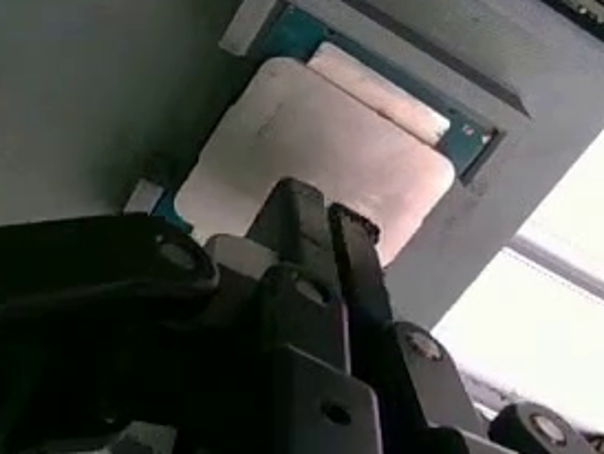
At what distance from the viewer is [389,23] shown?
0.530ft

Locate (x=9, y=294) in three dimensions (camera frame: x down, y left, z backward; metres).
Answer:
(0.007, 0.031, -0.091)

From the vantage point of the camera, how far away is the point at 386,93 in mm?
160

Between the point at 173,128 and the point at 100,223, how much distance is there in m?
0.07

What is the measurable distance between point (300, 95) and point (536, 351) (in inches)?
3.71

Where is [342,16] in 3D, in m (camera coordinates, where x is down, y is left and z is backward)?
(-0.037, -0.007, -0.156)

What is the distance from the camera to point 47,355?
0.323ft

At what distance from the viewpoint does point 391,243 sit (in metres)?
0.17

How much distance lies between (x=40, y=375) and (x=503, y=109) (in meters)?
0.10

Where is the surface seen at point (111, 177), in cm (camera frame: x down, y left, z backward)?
(-1.0, 4.0, -18.1)

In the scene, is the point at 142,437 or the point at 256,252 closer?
the point at 142,437

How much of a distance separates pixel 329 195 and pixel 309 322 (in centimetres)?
5.4

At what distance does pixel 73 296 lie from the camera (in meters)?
0.10

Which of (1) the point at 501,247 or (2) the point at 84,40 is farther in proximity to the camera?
(1) the point at 501,247

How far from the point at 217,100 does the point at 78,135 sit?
0.03 m

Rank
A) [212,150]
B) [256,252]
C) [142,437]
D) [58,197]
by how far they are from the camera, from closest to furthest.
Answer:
[142,437], [256,252], [212,150], [58,197]

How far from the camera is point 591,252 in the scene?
0.20m

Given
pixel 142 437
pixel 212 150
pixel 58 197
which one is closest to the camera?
pixel 142 437

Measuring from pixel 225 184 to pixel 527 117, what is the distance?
0.06 meters

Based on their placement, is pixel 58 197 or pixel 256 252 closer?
pixel 256 252

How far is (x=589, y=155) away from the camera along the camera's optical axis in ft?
0.61

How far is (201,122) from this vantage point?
176mm

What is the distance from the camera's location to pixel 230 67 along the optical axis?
170 millimetres
